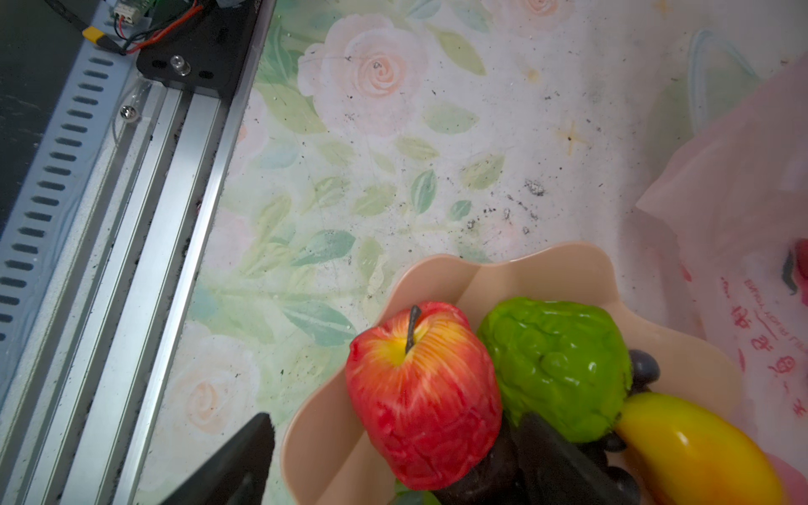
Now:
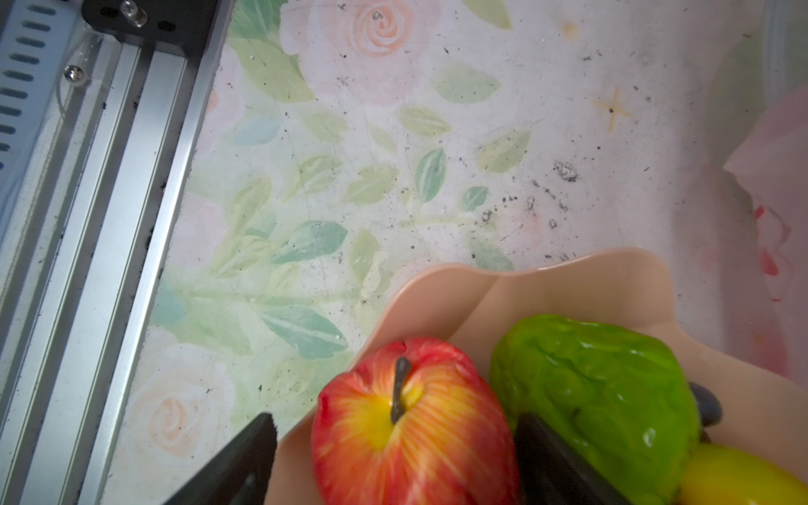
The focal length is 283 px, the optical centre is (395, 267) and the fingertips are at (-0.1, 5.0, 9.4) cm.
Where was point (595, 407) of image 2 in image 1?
[554, 353]
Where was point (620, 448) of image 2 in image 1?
[573, 379]
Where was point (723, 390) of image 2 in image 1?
[660, 353]
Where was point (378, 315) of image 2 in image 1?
[382, 307]
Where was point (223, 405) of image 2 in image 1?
[250, 387]
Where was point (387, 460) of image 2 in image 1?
[403, 369]
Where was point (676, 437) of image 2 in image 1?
[612, 369]
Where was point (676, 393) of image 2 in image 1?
[611, 339]
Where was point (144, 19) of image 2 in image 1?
[188, 70]
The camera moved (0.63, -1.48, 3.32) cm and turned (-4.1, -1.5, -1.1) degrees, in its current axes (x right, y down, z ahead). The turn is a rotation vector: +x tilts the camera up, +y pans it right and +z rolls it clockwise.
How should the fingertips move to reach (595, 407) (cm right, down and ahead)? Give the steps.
Same point in image 1: (554, 353)
Lens distortion: small
Corrected for the turn = (554, 353) rotated by (4.1, 1.5, 1.1) degrees = (559, 335)
Disparity in y = 335 − 407 = -72 px
Pixels from centre = 335 − 267 = 68 px
Depth = (focal length × move down − pixels from centre × move ahead) ÷ disparity = (283 × (-1.48) − 68 × 3.32) ÷ (-72) = (-418.84 − 225.76) ÷ (-72) = -644.6 ÷ (-72) = 9.0 cm
Right of the camera ≈ 6.3 cm
Down from the camera ≈ 4.1 cm
Offset = (right, down, depth) − fingertips = (6.3, 4.1, 9.0) − (-0.1, 5.0, 9.4) = (6.4, -0.9, -0.4) cm
Between the fingers? no
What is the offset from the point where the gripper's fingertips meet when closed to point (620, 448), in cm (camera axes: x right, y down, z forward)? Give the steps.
Same point in image 1: (573, 379)
Lens distortion: small
Corrected for the turn = (573, 379) rotated by (4.1, 1.5, 1.1) degrees = (577, 361)
Disparity in y = 361 − 448 = -87 px
Pixels from centre = 361 − 267 = 94 px
Depth = (focal length × move down − pixels from centre × move ahead) ÷ disparity = (283 × (-1.48) − 94 × 3.32) ÷ (-87) = (-418.84 − 312.08) ÷ (-87) = -730.92 ÷ (-87) = 8.4 cm
Right of the camera ≈ 6.7 cm
Down from the camera ≈ 5.0 cm
Offset = (right, down, depth) − fingertips = (6.7, 5.0, 8.4) − (-0.1, 5.0, 9.4) = (6.8, 0.0, -1.0) cm
Between the fingers? no
